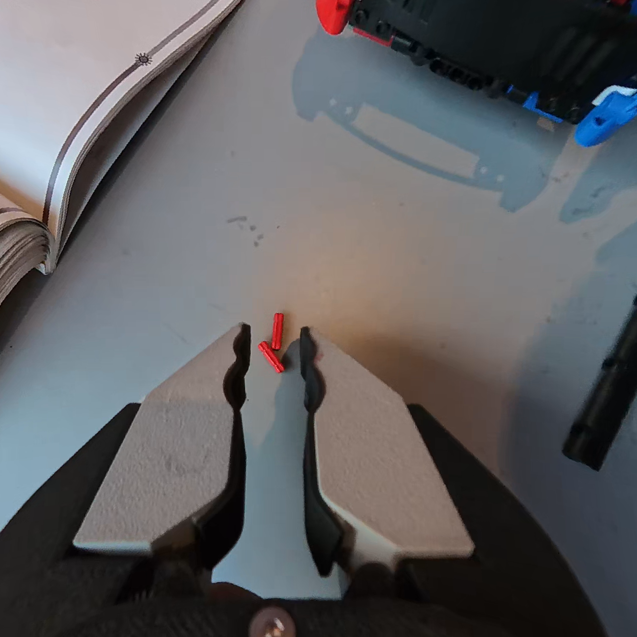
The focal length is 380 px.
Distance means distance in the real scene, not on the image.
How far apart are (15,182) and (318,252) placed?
4.80 inches

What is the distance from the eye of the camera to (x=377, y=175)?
184 mm

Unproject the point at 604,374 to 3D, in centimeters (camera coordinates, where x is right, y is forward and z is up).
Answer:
(12.3, 18.1, -2.6)

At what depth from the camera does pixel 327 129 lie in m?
0.18

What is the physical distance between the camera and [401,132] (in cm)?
18.8

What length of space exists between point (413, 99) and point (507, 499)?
0.18m

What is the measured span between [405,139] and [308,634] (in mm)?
190

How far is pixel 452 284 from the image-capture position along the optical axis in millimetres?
181

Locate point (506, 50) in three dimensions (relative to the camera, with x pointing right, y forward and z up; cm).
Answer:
(5.7, 14.0, 8.3)

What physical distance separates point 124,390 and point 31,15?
0.15 m

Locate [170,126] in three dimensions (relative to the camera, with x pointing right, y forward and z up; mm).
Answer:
(-67, 174, 83)

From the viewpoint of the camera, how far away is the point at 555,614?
54mm

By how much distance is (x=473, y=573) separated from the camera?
5.9 cm

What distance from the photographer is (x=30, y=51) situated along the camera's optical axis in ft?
0.47

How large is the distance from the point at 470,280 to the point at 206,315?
0.12 meters

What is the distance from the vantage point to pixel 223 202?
173mm

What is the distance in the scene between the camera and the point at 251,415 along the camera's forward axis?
160mm
